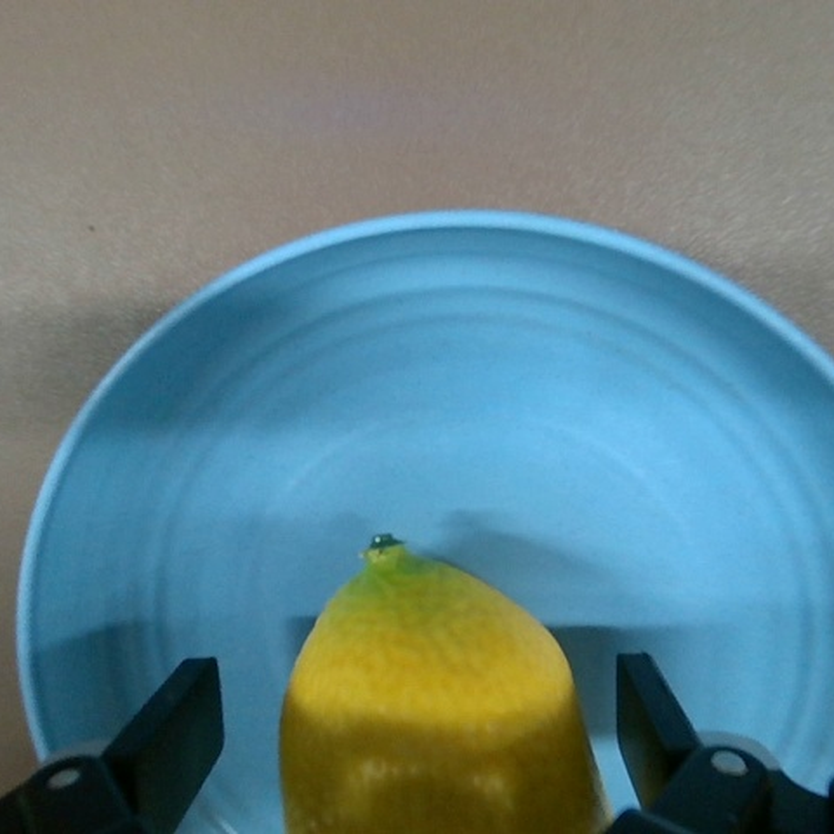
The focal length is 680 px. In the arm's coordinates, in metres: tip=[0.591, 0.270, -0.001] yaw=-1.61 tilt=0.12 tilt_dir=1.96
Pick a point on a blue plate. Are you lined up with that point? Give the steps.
Blue plate: pixel (600, 435)
Spot straight below the gripper: (423, 652)
Gap right in the picture ≈ 0.042 m
Gap up in the picture ≈ 0.058 m
Picture right, in the arm's axes = (cos(yaw), sin(yaw)) = (cos(-1.61), sin(-1.61)) = (-0.039, -0.999)
Picture up, in the arm's axes = (-sin(yaw), cos(yaw)) = (0.999, -0.039)
Move = gap right × picture right + gap up × picture up = 0.042 × (-0.039, -0.999) + 0.058 × (0.999, -0.039) = (0.056, -0.044) m
Goal = tip + move = (0.591, 0.270) + (0.056, -0.044) = (0.647, 0.226) m
Distance to move = √(0.056² + (-0.044)²) = 0.071 m
Lined up (within 0.02 m)? 0.071 ≥ 0.02, so no
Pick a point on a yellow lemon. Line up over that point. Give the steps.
Yellow lemon: pixel (426, 695)
Spot straight below the gripper: (423, 652)
Gap right in the picture ≈ 0.009 m
Gap up in the picture ≈ 0.021 m, after correcting for the viewing angle (in raw pixels, the point is below the landing spot)
Picture right, in the arm's axes = (cos(yaw), sin(yaw)) = (cos(-1.61), sin(-1.61)) = (-0.039, -0.999)
Picture up, in the arm's axes = (-sin(yaw), cos(yaw)) = (0.999, -0.039)
Move = gap right × picture right + gap up × picture up = 0.009 × (-0.039, -0.999) + 0.021 × (0.999, -0.039) = (0.021, -0.010) m
Goal = tip + move = (0.591, 0.270) + (0.021, -0.010) = (0.612, 0.260) m
Distance to move = √(0.021² + (-0.010)²) = 0.023 m
Already lined up (within 0.02 m)? 0.023 ≥ 0.02, so no
